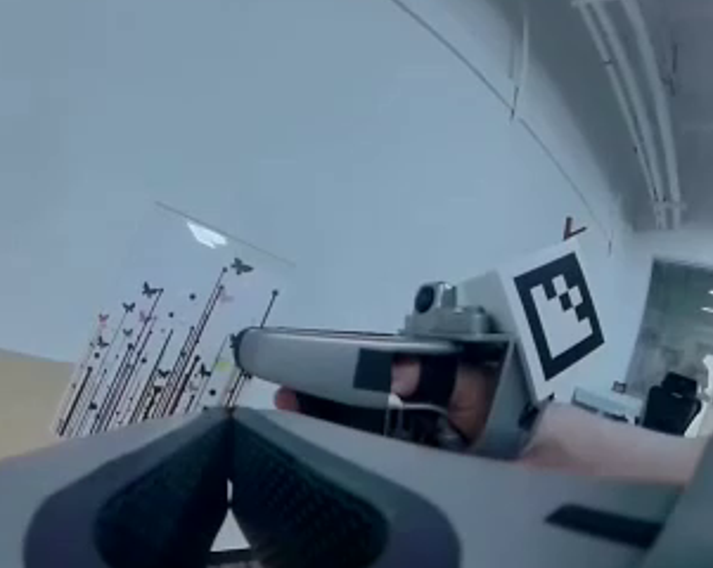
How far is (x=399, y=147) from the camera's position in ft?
3.753

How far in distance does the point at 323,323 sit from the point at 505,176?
3.665 ft

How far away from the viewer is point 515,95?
1613mm

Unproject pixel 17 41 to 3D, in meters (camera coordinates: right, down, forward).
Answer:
(-0.640, -0.490, 0.391)

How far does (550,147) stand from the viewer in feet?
6.405

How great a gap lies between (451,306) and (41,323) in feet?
2.601

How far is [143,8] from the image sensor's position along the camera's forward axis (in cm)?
54.8

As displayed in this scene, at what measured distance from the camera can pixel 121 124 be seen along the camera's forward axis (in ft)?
1.938

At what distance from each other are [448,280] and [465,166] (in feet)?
1.439

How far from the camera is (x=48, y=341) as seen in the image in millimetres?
589

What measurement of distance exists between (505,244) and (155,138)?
1568mm

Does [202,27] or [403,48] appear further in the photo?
[403,48]

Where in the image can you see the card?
(162, 332)

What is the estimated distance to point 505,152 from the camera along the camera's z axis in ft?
5.262

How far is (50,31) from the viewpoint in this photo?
0.432 m

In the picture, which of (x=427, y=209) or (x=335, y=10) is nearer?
(x=335, y=10)

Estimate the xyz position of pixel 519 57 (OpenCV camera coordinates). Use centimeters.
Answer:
(87.7, -104.9, 161.5)

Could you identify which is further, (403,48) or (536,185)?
(536,185)
